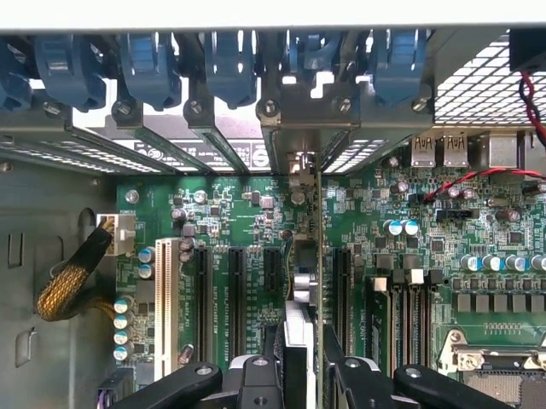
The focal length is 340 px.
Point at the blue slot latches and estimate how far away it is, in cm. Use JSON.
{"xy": [230, 60], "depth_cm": 7.8}
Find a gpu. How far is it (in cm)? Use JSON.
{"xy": [310, 256], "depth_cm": 14.9}
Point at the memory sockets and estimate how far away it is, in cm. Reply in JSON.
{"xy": [397, 314], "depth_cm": 19.6}
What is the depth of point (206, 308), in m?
0.20
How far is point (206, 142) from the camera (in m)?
0.12
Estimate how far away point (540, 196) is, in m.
0.20
